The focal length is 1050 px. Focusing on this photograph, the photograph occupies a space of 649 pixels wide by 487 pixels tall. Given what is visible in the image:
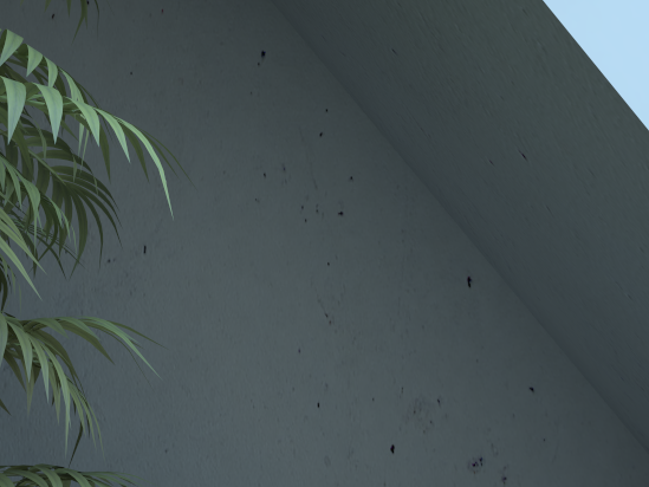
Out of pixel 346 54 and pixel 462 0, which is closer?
pixel 462 0

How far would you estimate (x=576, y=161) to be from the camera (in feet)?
4.11

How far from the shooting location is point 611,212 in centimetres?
127

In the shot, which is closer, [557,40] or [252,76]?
[557,40]

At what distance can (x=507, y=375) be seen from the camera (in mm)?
2131

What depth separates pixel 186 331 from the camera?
2.08 meters

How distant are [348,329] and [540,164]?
814mm

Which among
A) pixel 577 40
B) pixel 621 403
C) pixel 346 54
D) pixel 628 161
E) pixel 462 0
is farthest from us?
pixel 621 403

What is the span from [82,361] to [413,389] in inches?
25.9

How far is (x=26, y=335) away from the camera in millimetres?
983

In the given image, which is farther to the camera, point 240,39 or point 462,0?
point 240,39

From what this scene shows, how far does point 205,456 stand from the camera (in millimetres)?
2080

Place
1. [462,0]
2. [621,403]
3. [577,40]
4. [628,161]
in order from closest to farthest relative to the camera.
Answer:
[577,40] → [628,161] → [462,0] → [621,403]

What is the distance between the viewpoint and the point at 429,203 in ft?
6.98

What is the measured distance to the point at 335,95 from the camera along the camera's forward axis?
6.95 feet

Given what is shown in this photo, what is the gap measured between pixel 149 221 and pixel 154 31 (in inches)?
14.9

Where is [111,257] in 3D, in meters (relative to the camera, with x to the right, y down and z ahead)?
(-0.42, 0.03, 2.08)

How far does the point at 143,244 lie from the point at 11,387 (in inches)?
14.7

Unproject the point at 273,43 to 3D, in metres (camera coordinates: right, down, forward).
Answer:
(-0.10, -0.40, 2.11)

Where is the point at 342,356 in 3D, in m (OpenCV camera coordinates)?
(0.04, 0.23, 2.10)

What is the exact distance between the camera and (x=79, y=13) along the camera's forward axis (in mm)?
2084

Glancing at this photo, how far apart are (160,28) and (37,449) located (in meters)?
0.86

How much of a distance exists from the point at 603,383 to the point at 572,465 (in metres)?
0.21
